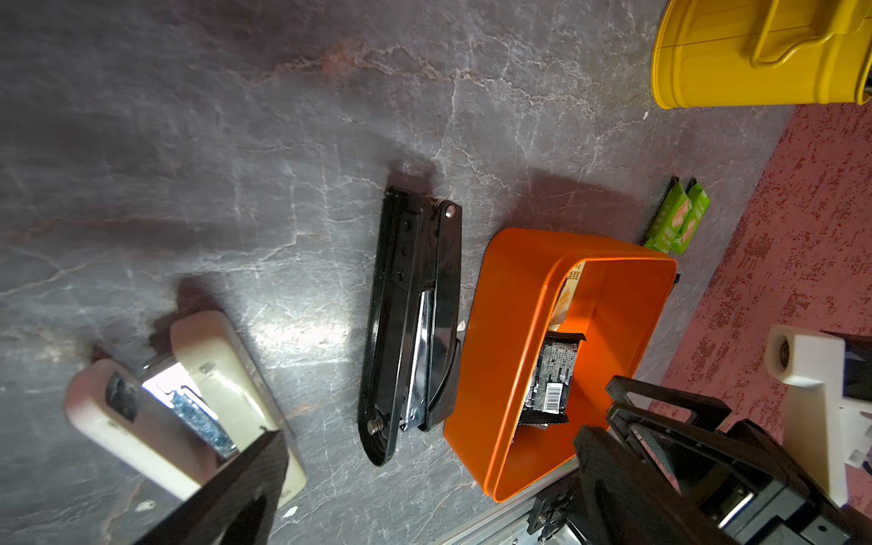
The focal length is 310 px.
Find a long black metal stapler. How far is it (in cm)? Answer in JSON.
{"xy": [422, 271], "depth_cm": 15.1}
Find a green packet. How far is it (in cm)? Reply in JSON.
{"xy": [697, 195], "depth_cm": 36.4}
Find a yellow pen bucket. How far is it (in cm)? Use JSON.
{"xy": [737, 52], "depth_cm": 20.6}
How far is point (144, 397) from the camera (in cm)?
12.5
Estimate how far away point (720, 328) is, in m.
0.605
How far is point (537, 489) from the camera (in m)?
0.433
